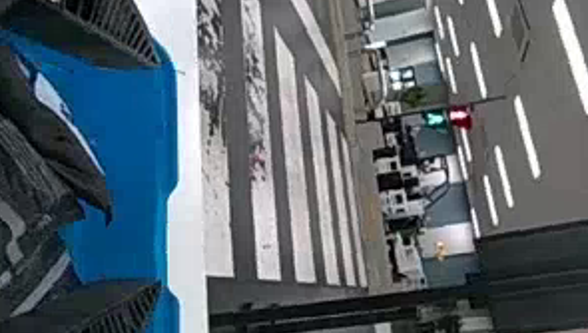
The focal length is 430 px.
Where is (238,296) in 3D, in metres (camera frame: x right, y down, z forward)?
(-0.294, 0.687, 2.294)

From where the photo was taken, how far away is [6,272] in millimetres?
226

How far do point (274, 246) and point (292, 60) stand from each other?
209.9cm

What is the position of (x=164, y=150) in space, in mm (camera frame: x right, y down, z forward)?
(-105, -13, 358)

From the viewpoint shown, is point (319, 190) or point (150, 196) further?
point (319, 190)

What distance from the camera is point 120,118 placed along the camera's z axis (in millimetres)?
360

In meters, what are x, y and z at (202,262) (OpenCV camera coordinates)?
(-0.106, 0.112, 0.507)

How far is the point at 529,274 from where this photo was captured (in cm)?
135.4

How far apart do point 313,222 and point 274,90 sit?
49.87 inches

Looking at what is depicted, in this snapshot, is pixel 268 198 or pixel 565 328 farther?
pixel 268 198

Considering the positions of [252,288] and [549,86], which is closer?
[252,288]

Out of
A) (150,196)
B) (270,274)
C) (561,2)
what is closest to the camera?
(150,196)

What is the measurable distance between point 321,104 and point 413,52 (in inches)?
131.87

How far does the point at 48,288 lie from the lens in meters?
0.262

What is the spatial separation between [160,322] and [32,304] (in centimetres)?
8.8

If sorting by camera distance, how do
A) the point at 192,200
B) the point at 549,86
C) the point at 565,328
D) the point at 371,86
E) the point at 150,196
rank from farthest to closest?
the point at 371,86, the point at 549,86, the point at 565,328, the point at 192,200, the point at 150,196

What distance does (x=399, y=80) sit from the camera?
7.784 m

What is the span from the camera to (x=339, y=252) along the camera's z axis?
4.761 metres

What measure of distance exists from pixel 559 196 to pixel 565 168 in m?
0.515

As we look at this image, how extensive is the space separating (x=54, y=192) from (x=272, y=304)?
260.5 centimetres

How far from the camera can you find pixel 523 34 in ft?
17.165

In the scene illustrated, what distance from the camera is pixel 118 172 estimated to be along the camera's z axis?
348mm

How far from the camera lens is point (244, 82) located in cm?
293.1
